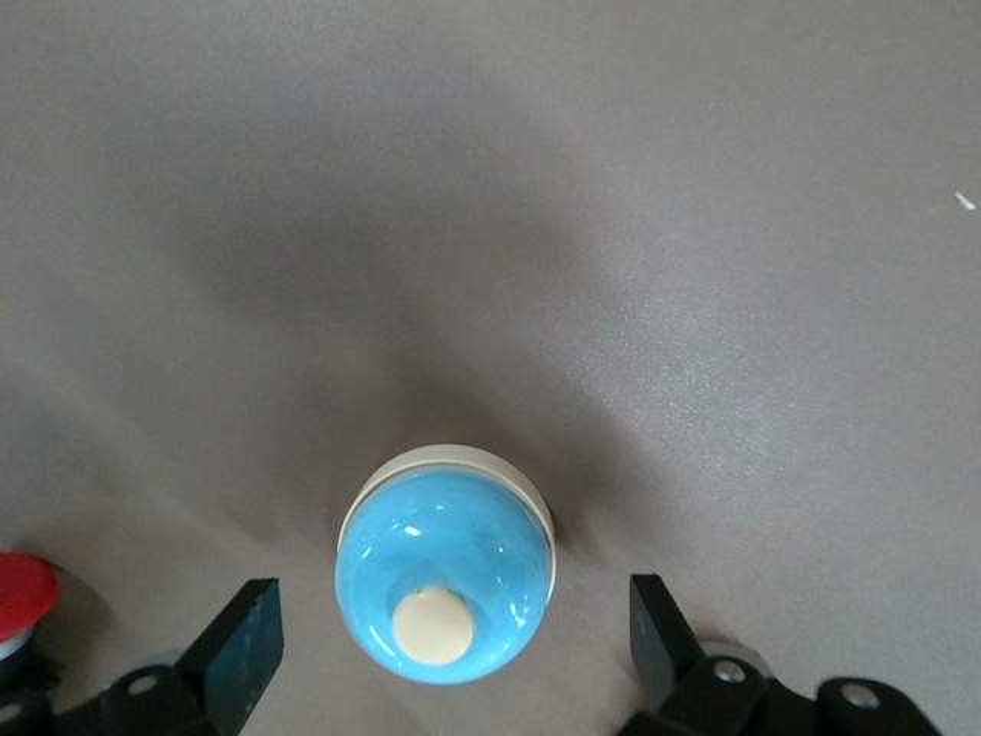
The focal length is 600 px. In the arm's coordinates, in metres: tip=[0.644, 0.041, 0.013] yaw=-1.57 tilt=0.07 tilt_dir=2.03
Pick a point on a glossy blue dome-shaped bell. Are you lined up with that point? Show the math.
Glossy blue dome-shaped bell: pixel (446, 575)
Where the gripper would land: (454, 586)
Gap right in the image: about 0.000 m
Gap up in the image: about 0.014 m
Image right, in the arm's axes = (cos(yaw), sin(yaw)) = (cos(-1.57), sin(-1.57)) = (0.001, -1.000)
Image up, in the arm's axes = (-sin(yaw), cos(yaw)) = (1.000, 0.001)
Move = gap right * image right + gap up * image up = 0.000 * (0.001, -1.000) + 0.014 * (1.000, 0.001) = (0.014, 0.000) m
Goal = tip + move = (0.644, 0.041) + (0.014, 0.000) = (0.658, 0.041) m
Length of the move = sqrt(0.014^2 + 0.000^2) = 0.014 m
Lined up (within 0.02 m)? 0.014 < 0.02, so yes
